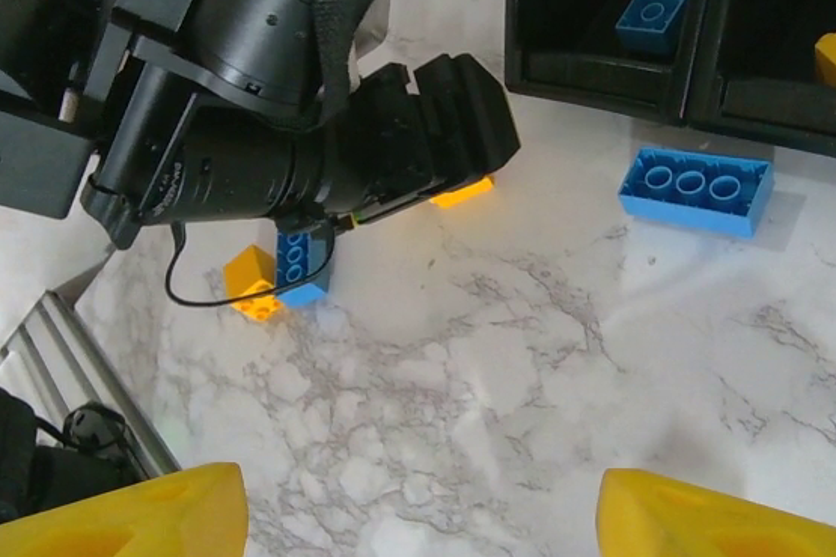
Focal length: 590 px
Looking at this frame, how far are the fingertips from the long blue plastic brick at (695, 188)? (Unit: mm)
Roughly 256 mm.
